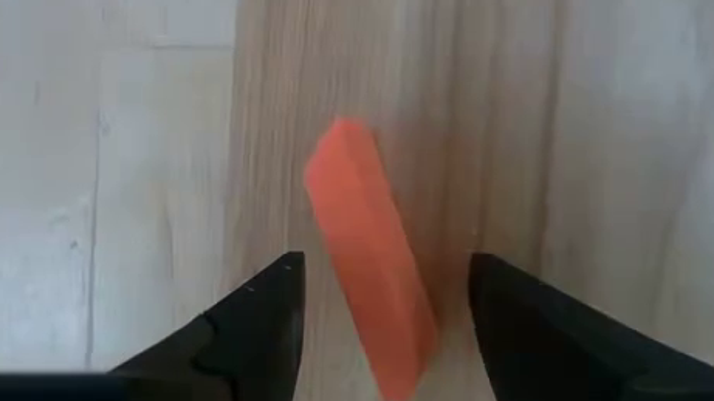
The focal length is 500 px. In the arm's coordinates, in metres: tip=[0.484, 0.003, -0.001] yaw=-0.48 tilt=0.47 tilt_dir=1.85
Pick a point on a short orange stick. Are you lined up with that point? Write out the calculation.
Short orange stick: pixel (372, 279)
Spot straight below the gripper: (389, 273)
Error right in the picture ~ -0.002 m
Error up in the picture ~ 0.000 m
Picture right, in the arm's axes = (cos(yaw), sin(yaw)) = (cos(-0.48), sin(-0.48)) = (0.887, -0.462)
Picture up, in the arm's axes = (-sin(yaw), cos(yaw)) = (0.462, 0.887)
Move = error right * picture right + error up * picture up = -0.002 * (0.887, -0.462) + 0.000 * (0.462, 0.887) = (-0.002, 0.001) m
Goal = tip + move = (0.484, 0.003) + (-0.002, 0.001) = (0.482, 0.004) m
Length of the move = sqrt((-0.002)**2 + 0.001**2) = 0.002 m
Lined up (within 0.02 m)? 0.002 < 0.02, so yes
